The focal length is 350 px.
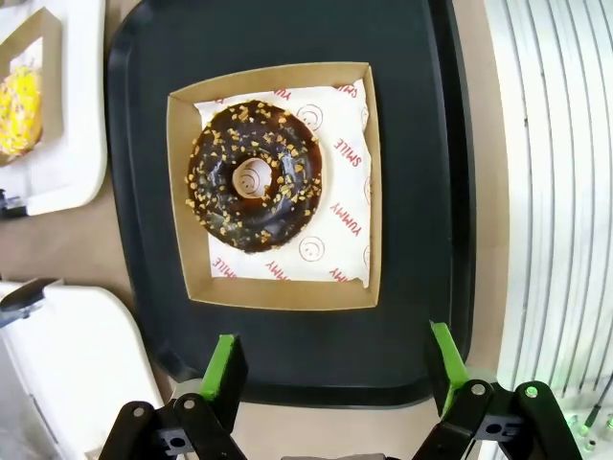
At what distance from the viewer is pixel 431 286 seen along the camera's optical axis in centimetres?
23.1

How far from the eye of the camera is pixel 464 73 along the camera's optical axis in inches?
7.30

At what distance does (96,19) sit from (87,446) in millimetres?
557

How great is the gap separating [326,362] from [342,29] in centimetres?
24.6

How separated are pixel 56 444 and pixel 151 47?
0.592m

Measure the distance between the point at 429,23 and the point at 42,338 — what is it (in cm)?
53.0

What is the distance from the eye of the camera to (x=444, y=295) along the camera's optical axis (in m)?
0.230

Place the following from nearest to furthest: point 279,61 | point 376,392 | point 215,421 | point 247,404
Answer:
point 215,421 → point 279,61 → point 376,392 → point 247,404

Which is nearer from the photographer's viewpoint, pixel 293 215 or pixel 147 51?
pixel 293 215

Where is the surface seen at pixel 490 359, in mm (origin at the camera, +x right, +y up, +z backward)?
(143, -96, -231)

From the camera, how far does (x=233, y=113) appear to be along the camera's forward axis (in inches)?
7.90

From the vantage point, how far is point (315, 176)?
0.203m

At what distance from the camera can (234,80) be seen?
8.15 inches

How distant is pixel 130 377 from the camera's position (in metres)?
0.310

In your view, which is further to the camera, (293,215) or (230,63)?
(230,63)

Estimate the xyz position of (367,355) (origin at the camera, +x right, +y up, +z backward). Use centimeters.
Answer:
(4.6, -9.1, -25.2)

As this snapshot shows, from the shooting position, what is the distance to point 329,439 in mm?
278

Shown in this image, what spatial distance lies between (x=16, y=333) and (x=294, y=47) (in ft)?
1.682

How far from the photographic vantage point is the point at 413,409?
0.254 metres

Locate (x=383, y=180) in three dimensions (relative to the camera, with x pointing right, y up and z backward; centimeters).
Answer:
(5.1, 3.6, -22.3)

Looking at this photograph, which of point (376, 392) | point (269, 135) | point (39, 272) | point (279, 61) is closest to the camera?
point (269, 135)

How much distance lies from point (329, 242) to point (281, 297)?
0.164ft

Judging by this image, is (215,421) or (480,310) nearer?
(215,421)
